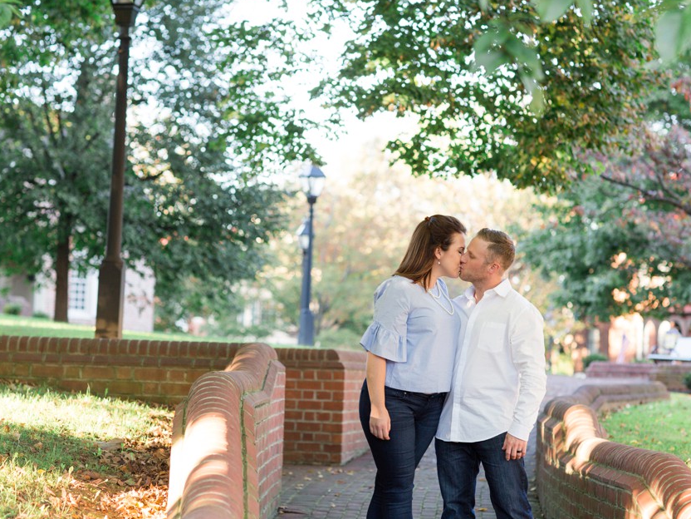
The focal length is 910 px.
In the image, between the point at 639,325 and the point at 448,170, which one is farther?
the point at 639,325

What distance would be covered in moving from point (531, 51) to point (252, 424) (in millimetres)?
3460

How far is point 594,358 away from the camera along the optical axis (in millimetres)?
33354

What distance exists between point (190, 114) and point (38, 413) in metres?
16.0

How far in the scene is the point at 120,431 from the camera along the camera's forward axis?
6.53m

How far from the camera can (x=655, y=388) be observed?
1665cm

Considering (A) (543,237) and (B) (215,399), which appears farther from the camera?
(A) (543,237)

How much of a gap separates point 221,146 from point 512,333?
8.18 metres

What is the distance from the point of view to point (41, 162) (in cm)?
2072

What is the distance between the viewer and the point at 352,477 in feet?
29.7

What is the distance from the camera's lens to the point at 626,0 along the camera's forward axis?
1034cm

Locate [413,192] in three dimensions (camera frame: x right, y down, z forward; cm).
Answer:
(306, -303, 4129)

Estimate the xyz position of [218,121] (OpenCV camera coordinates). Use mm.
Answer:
(-2994, -3269, 21485)

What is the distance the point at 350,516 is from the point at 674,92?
1847cm

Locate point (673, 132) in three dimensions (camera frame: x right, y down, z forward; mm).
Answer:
(6821, -2637, 19100)

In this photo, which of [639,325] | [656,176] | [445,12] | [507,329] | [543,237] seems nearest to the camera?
[507,329]

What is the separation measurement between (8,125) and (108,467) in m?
17.6

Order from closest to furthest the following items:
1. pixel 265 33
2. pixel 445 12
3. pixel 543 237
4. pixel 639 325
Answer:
pixel 445 12
pixel 265 33
pixel 543 237
pixel 639 325

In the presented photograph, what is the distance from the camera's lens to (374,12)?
10.2m

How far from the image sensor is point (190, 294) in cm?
2782

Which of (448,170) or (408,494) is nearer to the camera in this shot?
(408,494)

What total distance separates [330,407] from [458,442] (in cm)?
501

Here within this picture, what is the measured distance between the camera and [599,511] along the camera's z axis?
551 cm
